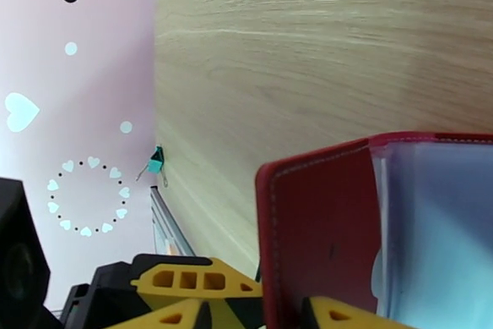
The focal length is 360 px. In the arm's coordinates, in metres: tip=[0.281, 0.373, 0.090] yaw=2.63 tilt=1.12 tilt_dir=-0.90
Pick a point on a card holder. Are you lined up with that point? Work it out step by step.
Card holder: pixel (316, 252)
Where the gripper would land if it went straight down: (334, 286)
Offset right in the image ≈ -0.002 m
Offset up in the image ≈ 0.014 m
Image right, in the arm's axes = (cos(yaw), sin(yaw)) = (cos(2.63), sin(2.63)) = (-0.872, 0.490)
Image up, in the arm's axes = (-sin(yaw), cos(yaw)) = (-0.490, -0.872)
Move = offset right * image right + offset up * image up = -0.002 * (-0.872, 0.490) + 0.014 * (-0.490, -0.872) = (-0.005, -0.013) m
Target = tip + move = (0.281, 0.373) + (-0.005, -0.013) = (0.276, 0.360) m
Length of the move = sqrt((-0.005)^2 + (-0.013)^2) = 0.014 m
Lined up (within 0.02 m)? 0.014 < 0.02, so yes
